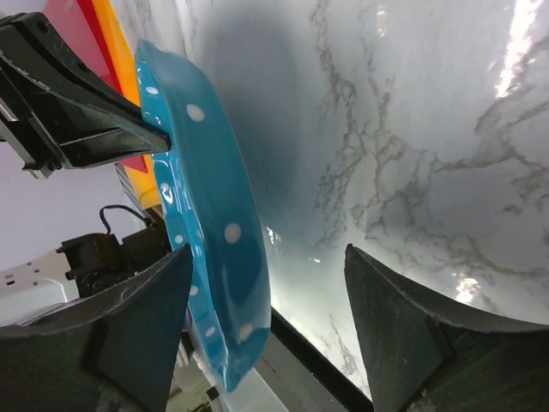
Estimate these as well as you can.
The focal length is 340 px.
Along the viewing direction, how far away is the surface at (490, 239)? The depth is 109 millimeters.
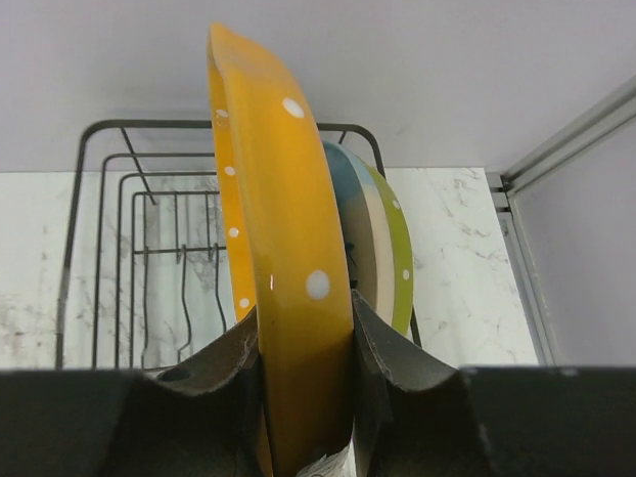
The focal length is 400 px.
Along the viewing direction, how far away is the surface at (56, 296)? The depth is 371 millimeters.
